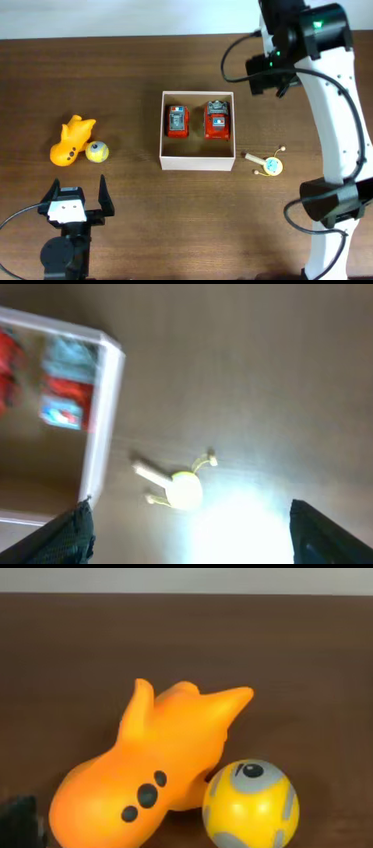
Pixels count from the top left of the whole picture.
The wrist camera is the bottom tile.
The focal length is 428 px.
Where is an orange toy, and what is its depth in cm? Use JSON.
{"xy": [143, 781], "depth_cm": 25.0}
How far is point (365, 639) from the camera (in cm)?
50.1
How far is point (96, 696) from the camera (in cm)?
40.8
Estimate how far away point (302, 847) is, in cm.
27.0
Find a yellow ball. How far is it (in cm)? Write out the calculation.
Location: (248, 808)
Opposite edges: (202, 802), (299, 815)
Size in the image = sqrt((299 - 202)^2 + (815 - 802)^2) = 98 px
Real size ≈ 5.7 cm
Depth = focal length * real size / size in the image = 428 * 5.7 / 98 = 24.9 cm
